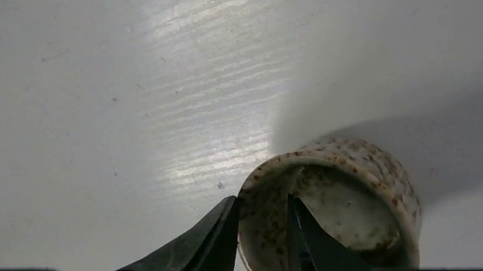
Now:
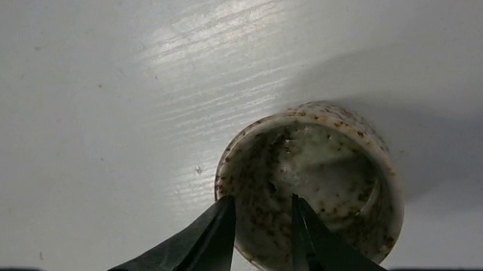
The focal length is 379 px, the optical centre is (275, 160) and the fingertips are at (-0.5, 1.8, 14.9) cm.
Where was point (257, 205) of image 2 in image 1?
[274, 219]
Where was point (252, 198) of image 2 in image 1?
[271, 212]
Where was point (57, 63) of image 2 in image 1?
[65, 75]
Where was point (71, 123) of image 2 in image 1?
[80, 136]
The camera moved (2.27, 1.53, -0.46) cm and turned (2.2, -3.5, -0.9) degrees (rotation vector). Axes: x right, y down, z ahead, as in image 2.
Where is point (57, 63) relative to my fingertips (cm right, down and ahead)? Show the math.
Same point in image 1: (65, 75)
Lens distortion: small
Corrected for the turn = (65, 75) rotated by (-2.2, 3.5, 0.9) degrees = (97, 90)
Disparity in x = 97 − 57 = 40 px
Pixels from centre = 97 − 275 = -178 px
Depth = (focal length × move right − pixels from centre × move ahead) / disparity = (379 × 2.27 − (-178) × (-0.46)) / 40 = (860.33 − 81.88) / 40 = 778.45 / 40 = 19.5 cm
Right of the camera = (x − centre x) × depth / focal length = (57 − 275) × 19.5 / 379 = -11.2 cm
Down from the camera = (y − centre y) × depth / focal length = (63 − 160) × 19.5 / 379 = -5.0 cm
Offset = (right, down, depth) − fingertips = (-11.2, -5.0, 19.5) − (-0.5, 1.8, 14.9) = (-10.7, -6.8, 4.6) cm
Between the fingers? no
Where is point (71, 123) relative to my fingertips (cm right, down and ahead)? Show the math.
Same point in image 1: (80, 136)
Lens distortion: small
Corrected for the turn = (80, 136) rotated by (-2.2, 3.5, 0.9) degrees = (109, 148)
Disparity in x = 109 − 71 = 38 px
Pixels from centre = 109 − 275 = -166 px
Depth = (focal length × move right − pixels from centre × move ahead) / disparity = (379 × 2.27 − (-166) × (-0.46)) / 38 = (860.33 − 76.36) / 38 = 783.97 / 38 = 20.6 cm
Right of the camera = (x − centre x) × depth / focal length = (71 − 275) × 20.6 / 379 = -11.1 cm
Down from the camera = (y − centre y) × depth / focal length = (123 − 160) × 20.6 / 379 = -2.0 cm
Offset = (right, down, depth) − fingertips = (-11.1, -2.0, 20.6) − (-0.5, 1.8, 14.9) = (-10.6, -3.8, 5.7) cm
Between the fingers? no
